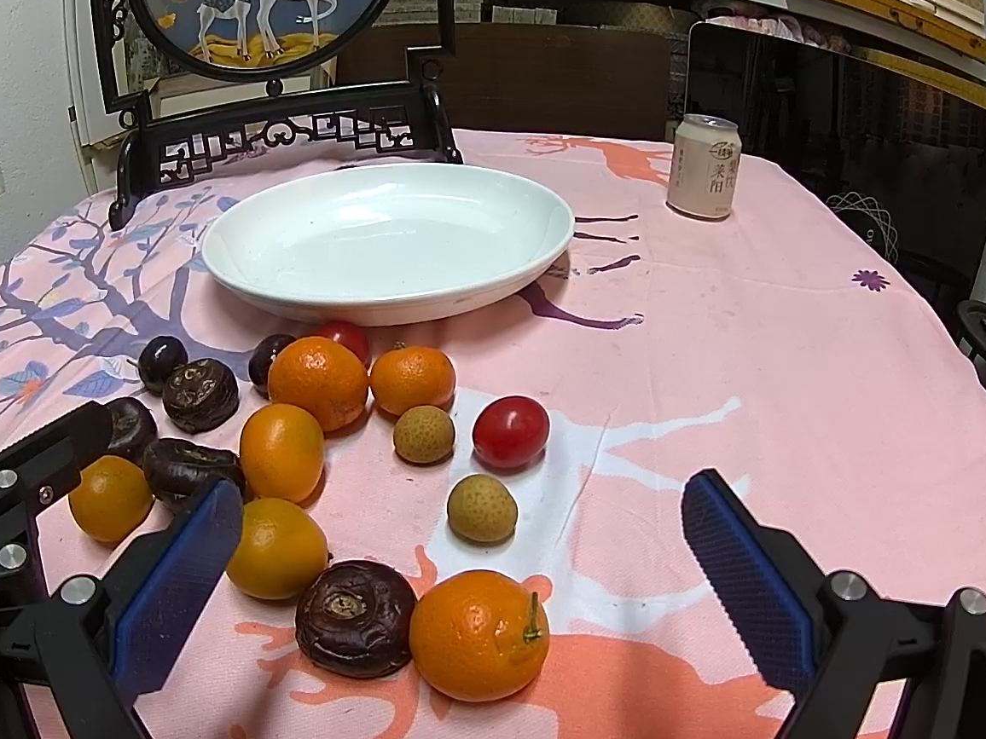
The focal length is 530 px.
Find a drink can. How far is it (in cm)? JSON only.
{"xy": [708, 146], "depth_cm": 40.8}
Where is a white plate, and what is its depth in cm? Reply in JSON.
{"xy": [385, 241], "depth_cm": 38.3}
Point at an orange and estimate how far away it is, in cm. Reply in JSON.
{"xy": [480, 630], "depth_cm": 12.2}
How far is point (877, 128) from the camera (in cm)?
89.7
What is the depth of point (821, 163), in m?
0.987
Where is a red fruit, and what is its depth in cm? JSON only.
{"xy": [513, 426], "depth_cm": 20.5}
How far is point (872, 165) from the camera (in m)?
0.947
